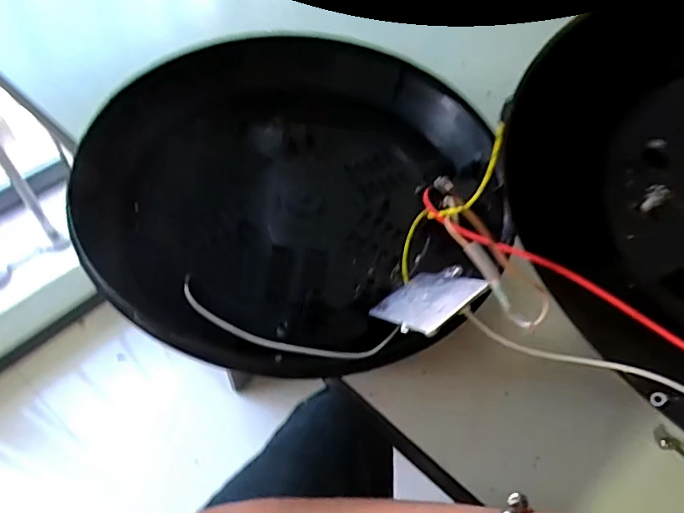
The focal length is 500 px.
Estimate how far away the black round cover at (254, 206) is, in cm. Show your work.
Edge pixels: (66, 187), (477, 187)
Physical span ≈ 25.8 cm
Span in the image = 477 − 66 = 411 px
Depth = focal length × physical span ÷ span in the image = 500 × 25.8 ÷ 411 = 31.4 cm
